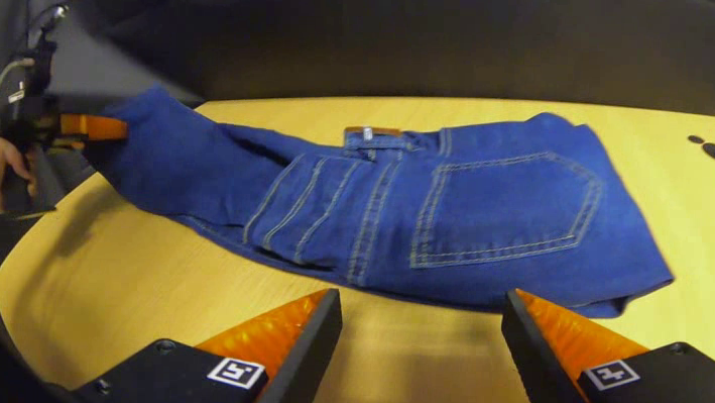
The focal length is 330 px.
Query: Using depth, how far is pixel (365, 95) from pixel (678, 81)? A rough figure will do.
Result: 0.52 metres
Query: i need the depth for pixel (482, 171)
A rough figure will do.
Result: 0.23 metres
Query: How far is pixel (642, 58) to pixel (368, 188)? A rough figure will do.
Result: 0.42 metres
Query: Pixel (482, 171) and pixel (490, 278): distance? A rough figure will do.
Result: 0.10 metres
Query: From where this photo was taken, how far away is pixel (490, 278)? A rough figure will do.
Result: 0.18 metres
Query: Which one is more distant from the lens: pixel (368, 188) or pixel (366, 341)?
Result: Pixel (368, 188)
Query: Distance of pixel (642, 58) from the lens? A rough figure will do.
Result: 0.26 metres
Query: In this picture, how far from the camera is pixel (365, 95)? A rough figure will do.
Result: 0.52 metres
